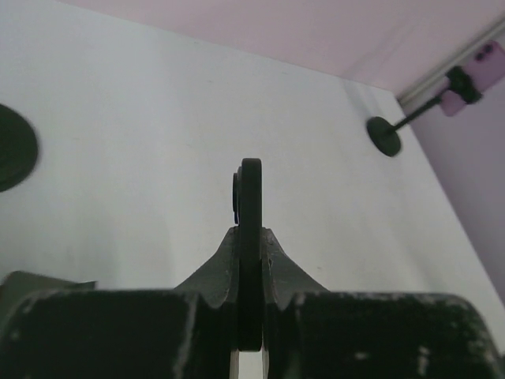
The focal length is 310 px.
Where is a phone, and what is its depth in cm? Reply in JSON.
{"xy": [251, 188], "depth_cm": 11.5}
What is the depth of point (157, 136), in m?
0.435
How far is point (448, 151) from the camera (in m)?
0.867
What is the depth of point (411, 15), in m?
0.664
